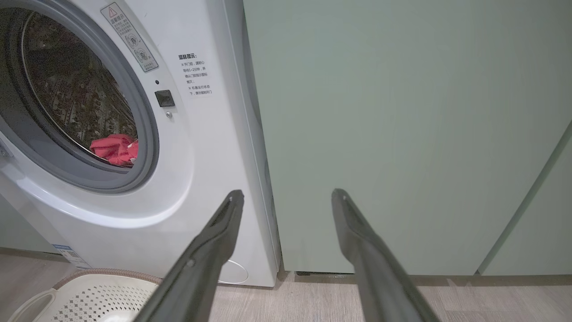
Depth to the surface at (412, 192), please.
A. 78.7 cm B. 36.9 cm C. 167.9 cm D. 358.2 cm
B
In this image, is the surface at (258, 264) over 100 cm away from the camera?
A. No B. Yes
A
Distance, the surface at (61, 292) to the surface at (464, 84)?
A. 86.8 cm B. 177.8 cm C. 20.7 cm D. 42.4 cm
A
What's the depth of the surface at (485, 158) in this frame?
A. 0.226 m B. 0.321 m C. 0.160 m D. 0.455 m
B
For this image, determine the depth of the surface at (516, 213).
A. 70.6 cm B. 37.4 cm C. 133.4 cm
B
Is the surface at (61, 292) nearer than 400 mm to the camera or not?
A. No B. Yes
A
